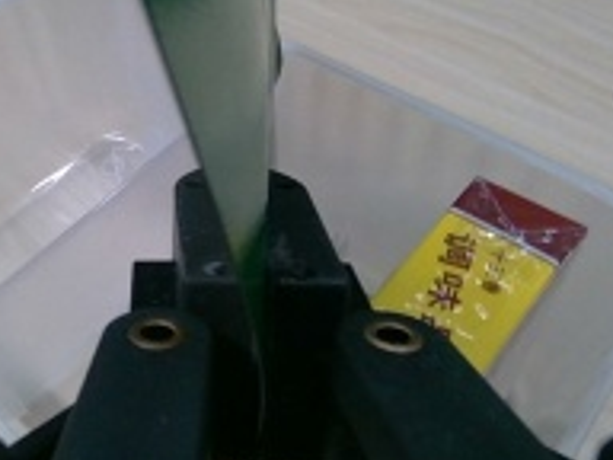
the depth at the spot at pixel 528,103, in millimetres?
That's 353 millimetres.
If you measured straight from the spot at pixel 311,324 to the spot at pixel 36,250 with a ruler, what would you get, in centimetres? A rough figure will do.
Just about 24 centimetres.
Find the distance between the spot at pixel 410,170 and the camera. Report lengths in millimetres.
The depth is 231 millimetres.
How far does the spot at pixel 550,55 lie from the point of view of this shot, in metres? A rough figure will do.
It's about 0.38 metres away.
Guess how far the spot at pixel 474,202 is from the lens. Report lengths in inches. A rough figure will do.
Approximately 6 inches.
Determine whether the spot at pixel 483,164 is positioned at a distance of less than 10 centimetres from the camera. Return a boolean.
False
